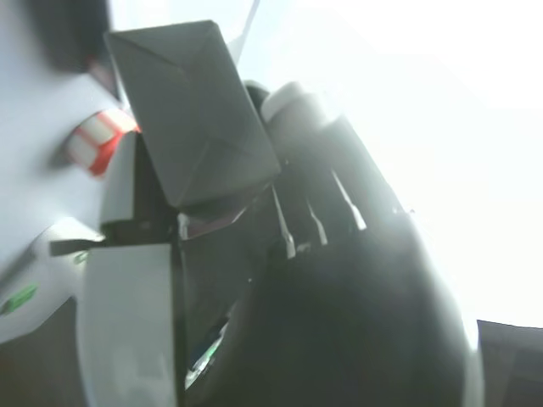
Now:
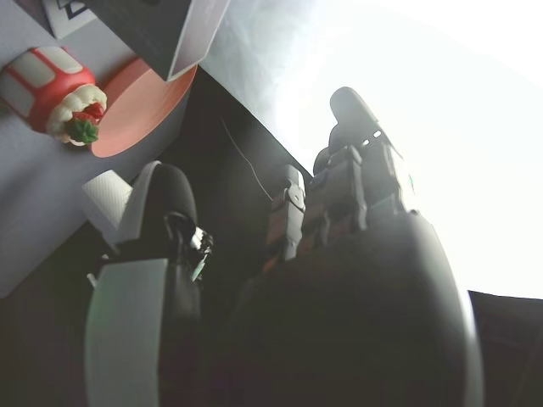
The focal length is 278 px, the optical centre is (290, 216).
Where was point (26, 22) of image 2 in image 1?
[96, 93]
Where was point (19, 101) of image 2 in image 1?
[85, 154]
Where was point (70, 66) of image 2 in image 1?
[127, 125]
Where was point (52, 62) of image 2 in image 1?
[112, 122]
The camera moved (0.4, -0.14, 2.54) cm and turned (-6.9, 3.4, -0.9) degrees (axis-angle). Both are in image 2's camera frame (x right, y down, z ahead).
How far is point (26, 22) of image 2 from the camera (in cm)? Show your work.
Same point in image 1: (96, 93)
Lens distortion: too large to triangulate
Estimated depth ≈ 16.8 cm
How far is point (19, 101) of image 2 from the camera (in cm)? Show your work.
Same point in image 1: (85, 154)
Lens distortion: too large to triangulate
Estimated depth ≈ 18.9 cm
